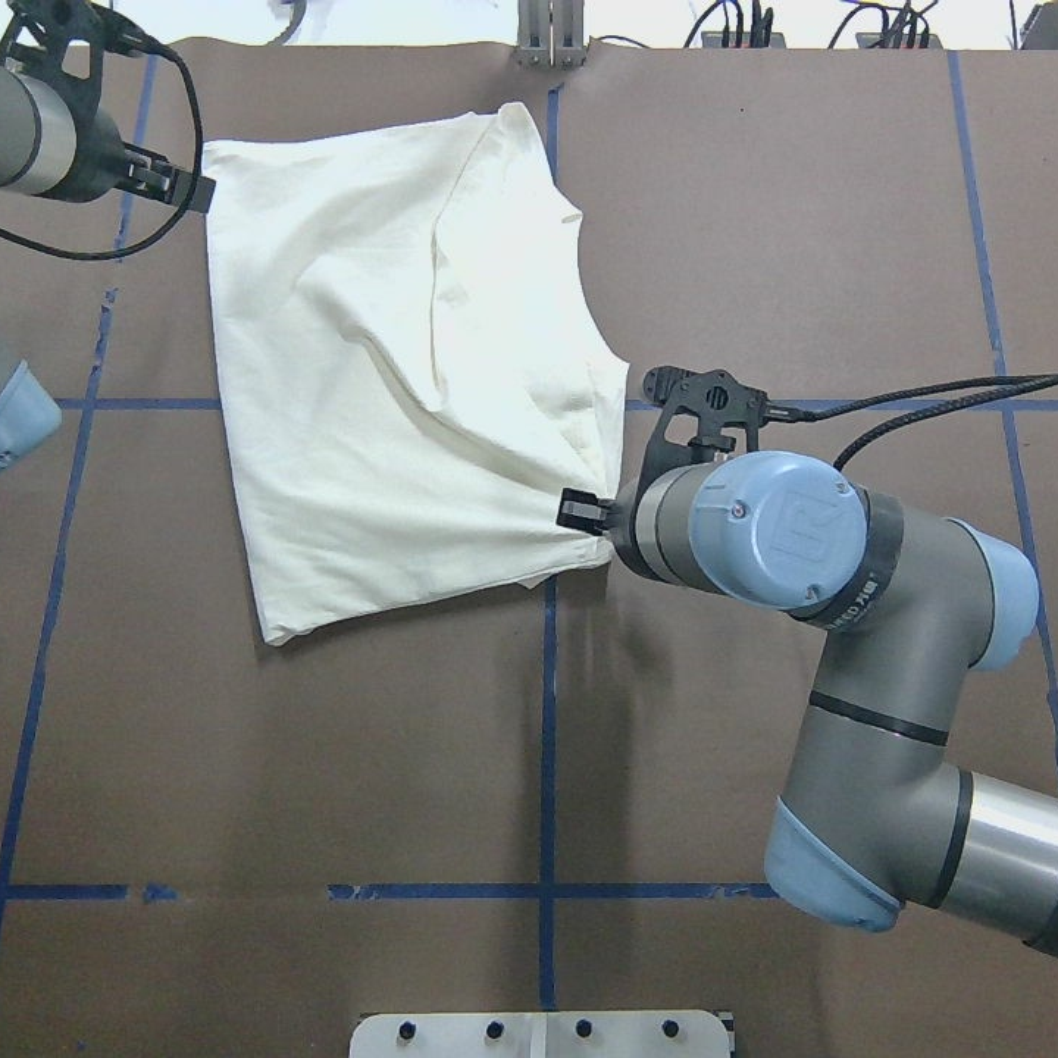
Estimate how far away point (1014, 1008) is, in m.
0.73
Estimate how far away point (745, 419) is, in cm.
65.1
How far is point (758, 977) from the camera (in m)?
0.74
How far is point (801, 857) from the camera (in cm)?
53.7
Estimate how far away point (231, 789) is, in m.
0.78
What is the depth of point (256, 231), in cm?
93.7
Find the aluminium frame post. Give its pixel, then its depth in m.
(548, 33), 0.990 m
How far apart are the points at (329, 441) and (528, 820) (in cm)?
34.8
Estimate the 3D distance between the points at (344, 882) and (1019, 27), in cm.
116.0
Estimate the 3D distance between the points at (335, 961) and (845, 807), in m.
0.41
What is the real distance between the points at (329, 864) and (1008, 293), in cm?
76.2
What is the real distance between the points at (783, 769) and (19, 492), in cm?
66.5
